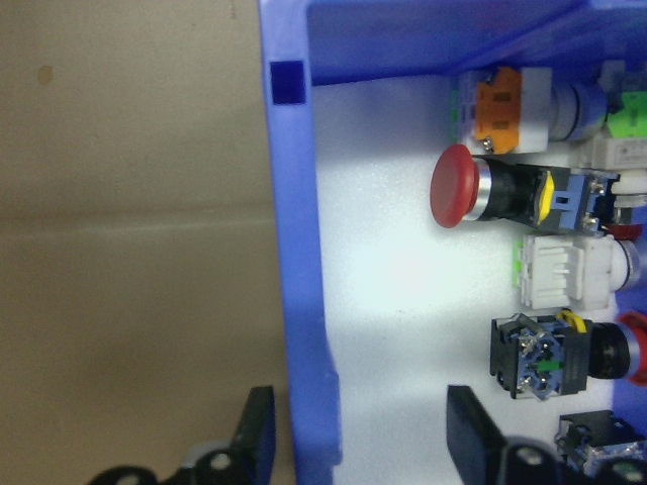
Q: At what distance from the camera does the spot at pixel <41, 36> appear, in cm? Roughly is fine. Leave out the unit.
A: 21
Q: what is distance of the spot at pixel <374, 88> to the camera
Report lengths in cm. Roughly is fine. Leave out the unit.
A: 23
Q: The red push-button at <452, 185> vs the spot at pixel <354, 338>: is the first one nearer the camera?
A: yes
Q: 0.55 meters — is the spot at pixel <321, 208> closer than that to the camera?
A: yes
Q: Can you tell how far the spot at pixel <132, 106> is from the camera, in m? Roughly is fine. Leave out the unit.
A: 0.22
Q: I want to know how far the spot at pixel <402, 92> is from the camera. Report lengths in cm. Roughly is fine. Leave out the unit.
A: 23
